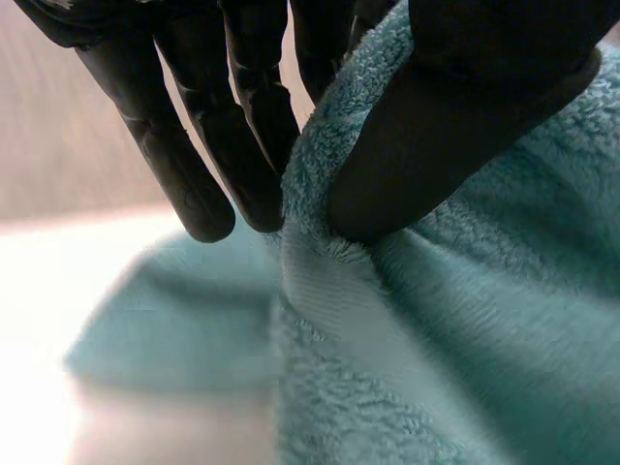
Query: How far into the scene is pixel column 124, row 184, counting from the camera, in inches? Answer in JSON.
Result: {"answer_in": 25.0}
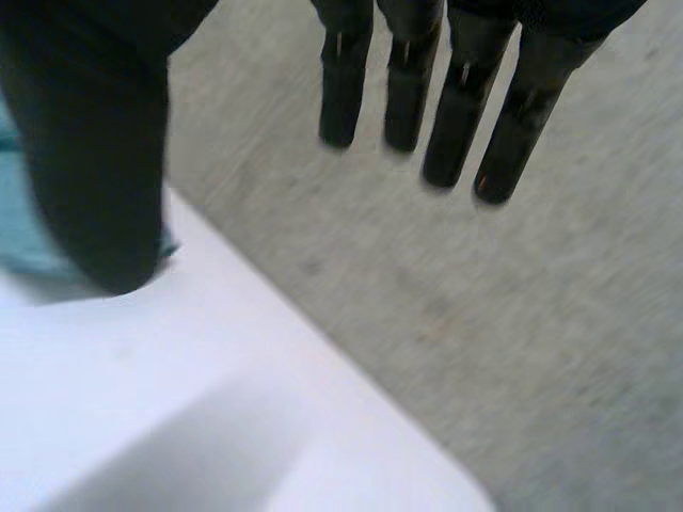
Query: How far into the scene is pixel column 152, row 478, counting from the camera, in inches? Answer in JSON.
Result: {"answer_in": 12.2}
